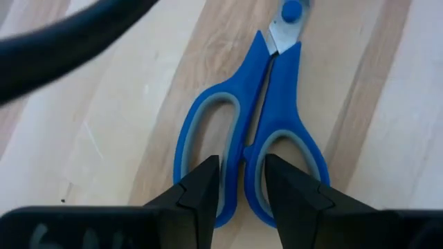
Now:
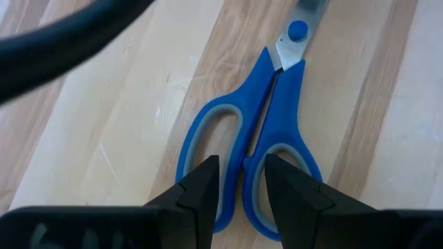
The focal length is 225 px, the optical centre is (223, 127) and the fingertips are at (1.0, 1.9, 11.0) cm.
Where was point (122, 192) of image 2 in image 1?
[108, 174]
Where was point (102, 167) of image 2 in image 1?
[88, 147]
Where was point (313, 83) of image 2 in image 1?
[309, 64]
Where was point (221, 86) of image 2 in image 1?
[213, 63]
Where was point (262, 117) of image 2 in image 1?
[261, 102]
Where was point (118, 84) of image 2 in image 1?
[103, 60]
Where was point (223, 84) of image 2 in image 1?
[215, 62]
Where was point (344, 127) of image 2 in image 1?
[338, 109]
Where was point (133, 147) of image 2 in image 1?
[120, 127]
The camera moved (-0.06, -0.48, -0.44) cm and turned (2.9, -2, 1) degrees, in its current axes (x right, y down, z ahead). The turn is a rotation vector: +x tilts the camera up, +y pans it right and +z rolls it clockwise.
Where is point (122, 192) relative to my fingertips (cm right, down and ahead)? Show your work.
In image 1: (108, 174)
Lens distortion: small
Corrected for the turn = (108, 174) rotated by (-2.9, 2, -1) degrees = (117, 187)
Parallax in x = 117 - 122 = -5 px, too small to triangulate
Estimated depth: about 13.6 cm
Right of the camera = (x - centre x) * depth / focal length = (122 - 223) * 13.6 / 225 = -6.1 cm
Down from the camera = (y - centre y) * depth / focal length = (192 - 127) * 13.6 / 225 = 3.9 cm
From the fingertips = (right, down, depth) - fingertips = (-6.1, 3.9, 13.6) - (1.0, 1.9, 11.0) = (-7.1, 2.0, 2.6) cm
If I closed now, would that point be between the fingertips? no
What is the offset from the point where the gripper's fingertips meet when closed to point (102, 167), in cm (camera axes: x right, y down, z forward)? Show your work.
In image 1: (88, 147)
Lens distortion: small
Corrected for the turn = (88, 147) rotated by (-2.9, 2, -1) degrees = (98, 160)
Parallax in y = 160 - 167 = -7 px, too small to triangulate
Estimated depth: about 14.0 cm
Right of the camera = (x - centre x) * depth / focal length = (102 - 223) * 14.0 / 225 = -7.5 cm
Down from the camera = (y - centre y) * depth / focal length = (167 - 127) * 14.0 / 225 = 2.5 cm
From the fingertips = (right, down, depth) - fingertips = (-7.5, 2.5, 14.0) - (1.0, 1.9, 11.0) = (-8.5, 0.6, 3.0) cm
If I closed now, would that point be between the fingertips? no
